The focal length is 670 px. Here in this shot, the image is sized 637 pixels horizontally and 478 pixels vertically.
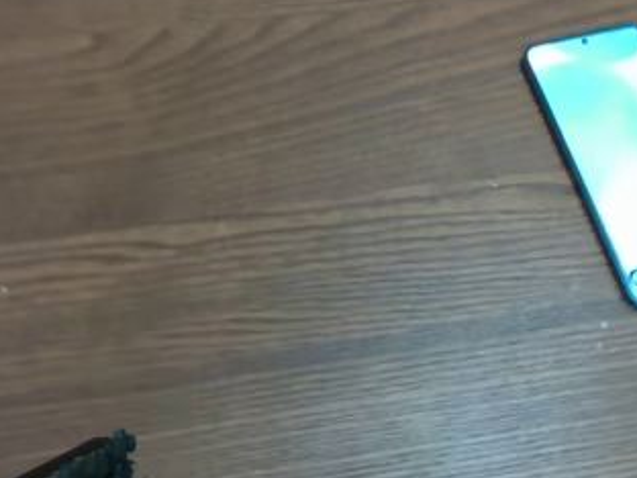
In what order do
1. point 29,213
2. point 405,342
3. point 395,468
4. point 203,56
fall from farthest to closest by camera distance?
point 203,56
point 29,213
point 405,342
point 395,468

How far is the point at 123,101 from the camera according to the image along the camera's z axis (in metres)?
0.370

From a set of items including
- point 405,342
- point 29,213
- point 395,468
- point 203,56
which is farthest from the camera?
point 203,56

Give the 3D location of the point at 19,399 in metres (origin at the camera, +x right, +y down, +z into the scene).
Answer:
(-0.123, 0.068, 0.308)

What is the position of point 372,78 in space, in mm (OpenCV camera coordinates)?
(30, -87, 362)

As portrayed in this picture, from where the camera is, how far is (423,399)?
0.940ft

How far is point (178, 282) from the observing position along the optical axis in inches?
12.68

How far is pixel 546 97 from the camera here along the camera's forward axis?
1.107 ft

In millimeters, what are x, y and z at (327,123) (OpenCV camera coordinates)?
(6, -60, 352)

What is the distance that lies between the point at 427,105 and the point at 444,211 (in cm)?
6.4

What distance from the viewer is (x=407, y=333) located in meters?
0.300

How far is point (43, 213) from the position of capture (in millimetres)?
345

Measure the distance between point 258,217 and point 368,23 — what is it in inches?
5.25

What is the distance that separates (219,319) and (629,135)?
22.3cm

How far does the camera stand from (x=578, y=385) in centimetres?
28.1

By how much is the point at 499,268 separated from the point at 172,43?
216 mm

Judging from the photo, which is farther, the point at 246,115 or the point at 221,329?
the point at 246,115

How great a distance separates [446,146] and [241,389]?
15.5 centimetres

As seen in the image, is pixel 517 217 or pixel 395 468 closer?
pixel 395 468

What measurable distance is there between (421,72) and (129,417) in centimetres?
22.2

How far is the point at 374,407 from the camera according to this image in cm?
28.8

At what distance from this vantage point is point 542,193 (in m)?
0.322

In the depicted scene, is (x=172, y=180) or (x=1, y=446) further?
(x=172, y=180)
